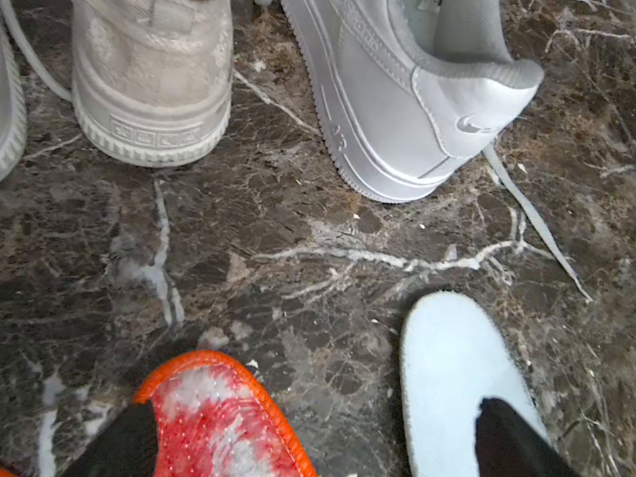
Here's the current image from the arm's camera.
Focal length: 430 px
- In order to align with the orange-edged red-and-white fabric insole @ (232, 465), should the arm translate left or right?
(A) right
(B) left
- B
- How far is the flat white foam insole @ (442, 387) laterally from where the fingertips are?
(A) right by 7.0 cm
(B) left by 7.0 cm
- A
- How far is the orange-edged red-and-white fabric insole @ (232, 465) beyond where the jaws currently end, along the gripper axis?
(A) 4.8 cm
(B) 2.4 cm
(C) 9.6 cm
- A
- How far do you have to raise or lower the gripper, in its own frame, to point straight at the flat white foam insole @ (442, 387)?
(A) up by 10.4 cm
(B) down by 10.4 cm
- B
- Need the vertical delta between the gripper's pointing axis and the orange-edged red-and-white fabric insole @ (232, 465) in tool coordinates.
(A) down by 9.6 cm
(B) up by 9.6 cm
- A
